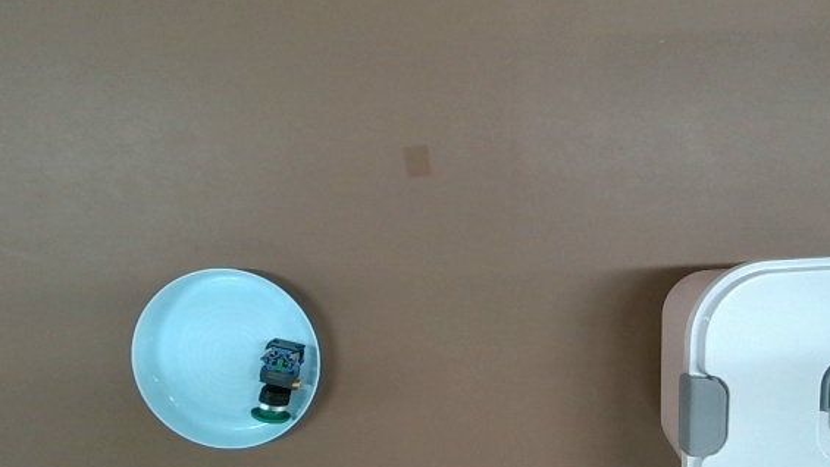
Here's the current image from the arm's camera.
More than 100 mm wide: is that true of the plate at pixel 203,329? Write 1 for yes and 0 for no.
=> 1
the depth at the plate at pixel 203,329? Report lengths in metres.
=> Around 0.568 m
